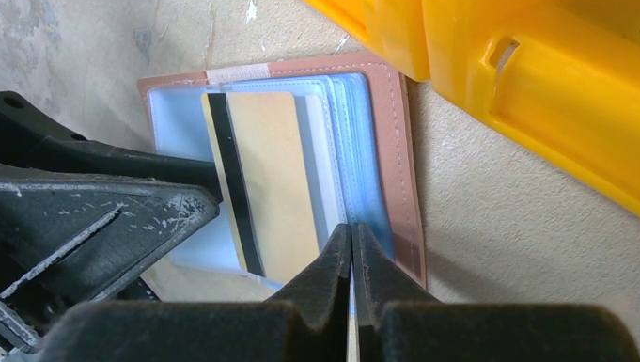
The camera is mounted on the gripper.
1. Please tell me whether the spot at pixel (487, 215) or the spot at pixel (427, 46) is farther from the camera.
the spot at pixel (487, 215)
2. More than 15 cm between the camera and the spot at pixel (23, 69)? Reply YES or NO.
YES
3. What's the camera depth reading for the spot at pixel (538, 96)? [centimeters]
6.8 cm
4. the depth at the spot at pixel (290, 134)? [centimeters]
15.5 cm
